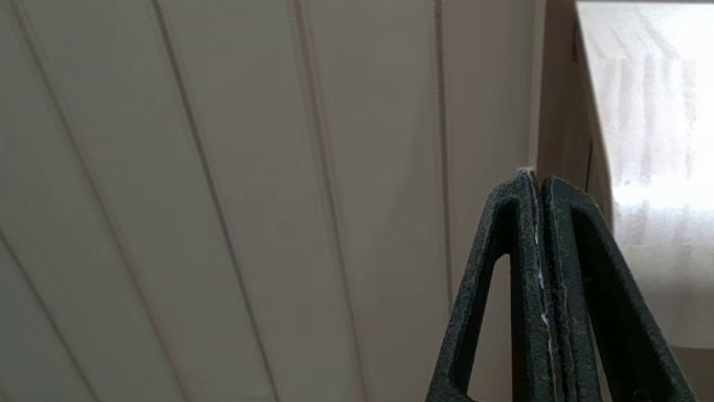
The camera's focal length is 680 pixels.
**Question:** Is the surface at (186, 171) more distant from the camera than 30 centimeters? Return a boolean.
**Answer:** true

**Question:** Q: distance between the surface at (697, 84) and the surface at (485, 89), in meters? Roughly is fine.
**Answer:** I'd say 0.28 meters.

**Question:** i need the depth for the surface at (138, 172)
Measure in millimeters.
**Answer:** About 671 millimeters from the camera.

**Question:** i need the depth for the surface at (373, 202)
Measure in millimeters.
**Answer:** It's roughly 659 millimeters from the lens.

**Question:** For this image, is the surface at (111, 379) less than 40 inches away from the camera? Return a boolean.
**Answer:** true

